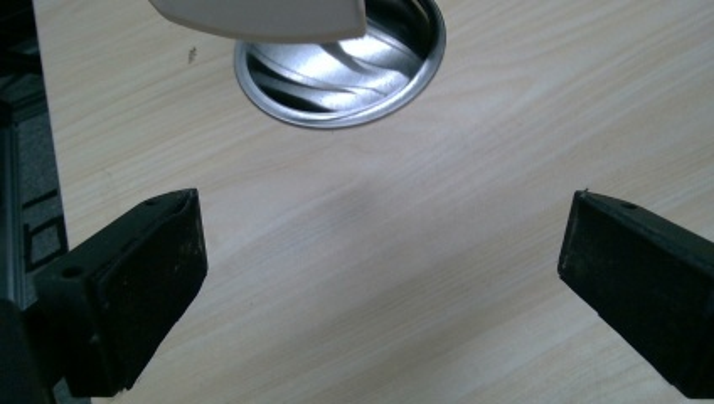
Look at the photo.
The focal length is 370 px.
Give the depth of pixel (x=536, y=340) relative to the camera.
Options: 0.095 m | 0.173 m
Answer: 0.173 m
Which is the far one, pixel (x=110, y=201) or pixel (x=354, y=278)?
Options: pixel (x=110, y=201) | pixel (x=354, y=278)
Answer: pixel (x=110, y=201)
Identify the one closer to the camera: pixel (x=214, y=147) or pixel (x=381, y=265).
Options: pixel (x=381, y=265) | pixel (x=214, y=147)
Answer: pixel (x=381, y=265)
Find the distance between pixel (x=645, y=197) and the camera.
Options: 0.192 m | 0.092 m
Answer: 0.192 m
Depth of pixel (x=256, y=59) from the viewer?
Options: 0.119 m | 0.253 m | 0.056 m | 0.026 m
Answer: 0.253 m
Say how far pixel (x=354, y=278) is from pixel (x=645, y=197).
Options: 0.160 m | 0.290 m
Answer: 0.160 m
